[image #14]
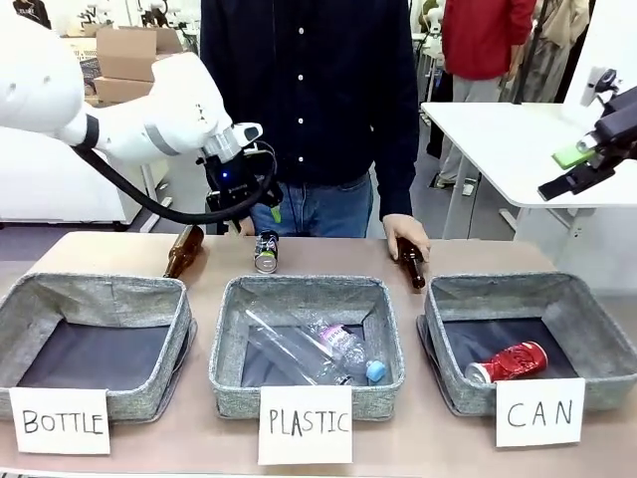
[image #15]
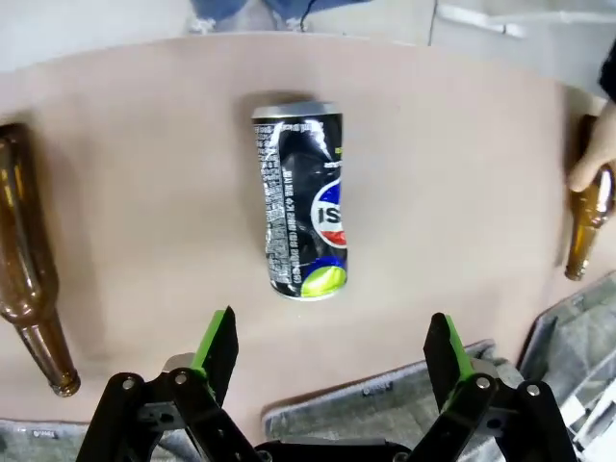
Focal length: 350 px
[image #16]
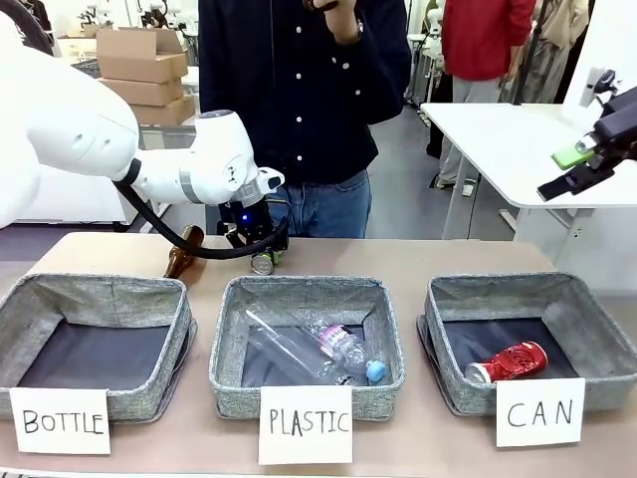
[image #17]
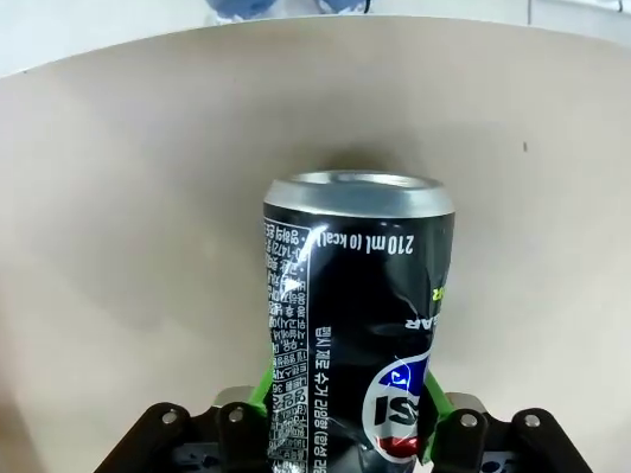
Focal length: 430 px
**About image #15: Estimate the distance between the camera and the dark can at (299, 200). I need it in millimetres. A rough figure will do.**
174

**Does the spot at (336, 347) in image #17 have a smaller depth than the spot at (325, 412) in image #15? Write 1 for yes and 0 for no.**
1

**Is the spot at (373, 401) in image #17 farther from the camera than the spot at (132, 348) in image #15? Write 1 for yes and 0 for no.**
0

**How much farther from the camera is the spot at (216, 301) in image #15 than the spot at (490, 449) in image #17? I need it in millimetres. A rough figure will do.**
130

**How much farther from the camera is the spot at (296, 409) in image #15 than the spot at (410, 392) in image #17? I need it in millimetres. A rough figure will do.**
192

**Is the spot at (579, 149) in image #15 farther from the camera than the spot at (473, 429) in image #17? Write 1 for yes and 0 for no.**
1

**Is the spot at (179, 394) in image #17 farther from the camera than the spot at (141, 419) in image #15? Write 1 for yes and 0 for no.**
1

